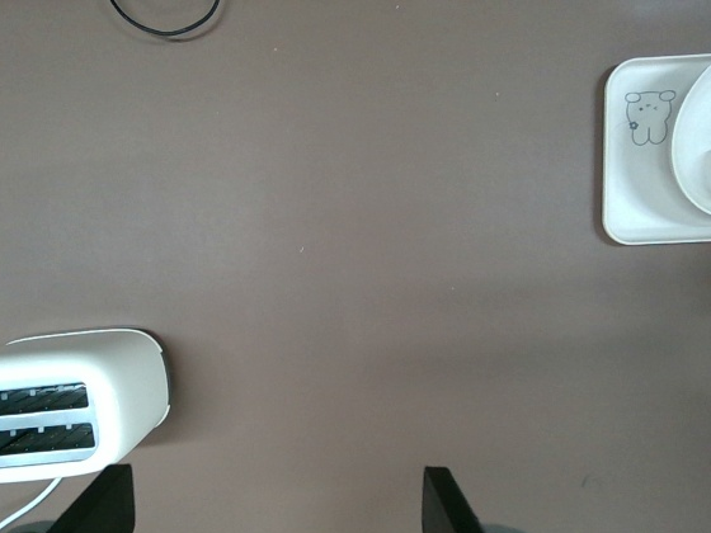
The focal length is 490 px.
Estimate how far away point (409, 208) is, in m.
0.621
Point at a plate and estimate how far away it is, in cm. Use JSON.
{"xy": [648, 210], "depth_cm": 61.2}
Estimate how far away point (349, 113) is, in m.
0.611
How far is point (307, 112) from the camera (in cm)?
61.1
